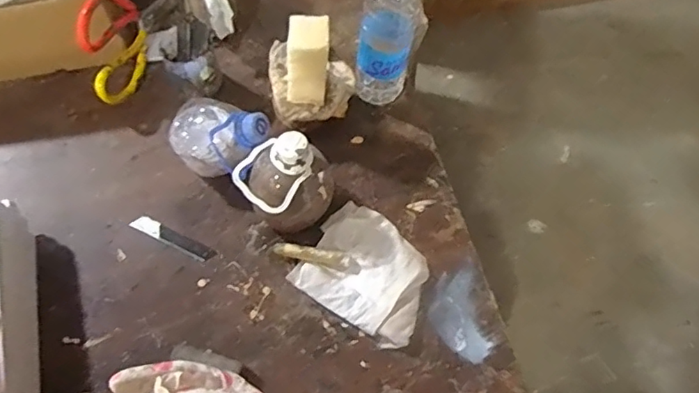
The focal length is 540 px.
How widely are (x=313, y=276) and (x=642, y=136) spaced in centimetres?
135.0

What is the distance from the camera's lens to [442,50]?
1.661 meters

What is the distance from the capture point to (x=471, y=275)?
611 millimetres

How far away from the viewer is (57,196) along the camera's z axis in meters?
0.609

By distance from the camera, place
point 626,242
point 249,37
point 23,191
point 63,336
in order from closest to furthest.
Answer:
point 63,336 < point 23,191 < point 249,37 < point 626,242

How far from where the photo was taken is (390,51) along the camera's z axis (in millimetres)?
624

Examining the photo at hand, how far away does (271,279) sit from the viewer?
0.596m

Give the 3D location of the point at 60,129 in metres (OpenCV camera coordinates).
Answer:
(-0.351, -0.081, 0.660)

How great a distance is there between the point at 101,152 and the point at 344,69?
0.305 m

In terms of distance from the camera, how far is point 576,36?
5.451 ft

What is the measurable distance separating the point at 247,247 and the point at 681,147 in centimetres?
142.5

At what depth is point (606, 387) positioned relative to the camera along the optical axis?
1325 mm

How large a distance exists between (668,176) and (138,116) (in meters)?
1.438

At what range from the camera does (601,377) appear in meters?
1.331

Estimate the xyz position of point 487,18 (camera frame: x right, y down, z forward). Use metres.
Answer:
(0.417, -0.540, 1.651)

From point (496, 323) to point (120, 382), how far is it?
0.392m

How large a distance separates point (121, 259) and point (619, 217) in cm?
136.1

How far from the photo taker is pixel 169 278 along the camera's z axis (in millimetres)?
584

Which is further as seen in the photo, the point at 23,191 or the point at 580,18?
the point at 580,18

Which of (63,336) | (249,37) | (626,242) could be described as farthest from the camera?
(626,242)

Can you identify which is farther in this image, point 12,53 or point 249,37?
point 249,37

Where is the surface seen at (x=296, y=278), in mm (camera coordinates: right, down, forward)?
(-57, 89, 592)

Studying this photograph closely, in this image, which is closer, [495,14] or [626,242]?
[626,242]
